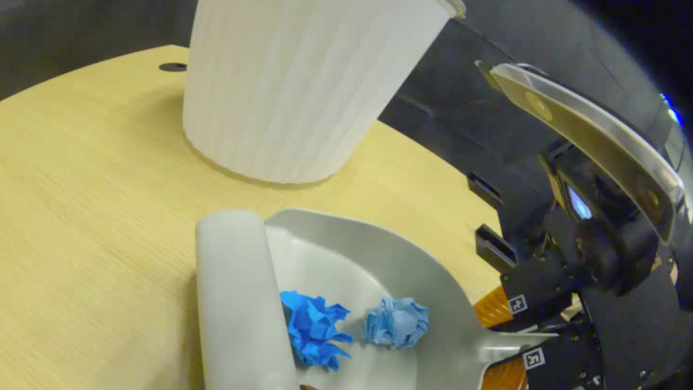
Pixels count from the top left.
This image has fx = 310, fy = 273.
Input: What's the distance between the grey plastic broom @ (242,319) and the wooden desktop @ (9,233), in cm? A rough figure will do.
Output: 25 centimetres.
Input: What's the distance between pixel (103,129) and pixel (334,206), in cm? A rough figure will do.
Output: 31 centimetres.
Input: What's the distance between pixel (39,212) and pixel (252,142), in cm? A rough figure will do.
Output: 22 centimetres.
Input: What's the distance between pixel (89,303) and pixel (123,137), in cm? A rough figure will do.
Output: 23 centimetres.
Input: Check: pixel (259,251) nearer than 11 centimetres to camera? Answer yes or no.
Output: No.
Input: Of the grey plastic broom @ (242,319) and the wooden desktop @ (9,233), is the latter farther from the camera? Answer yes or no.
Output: Yes.
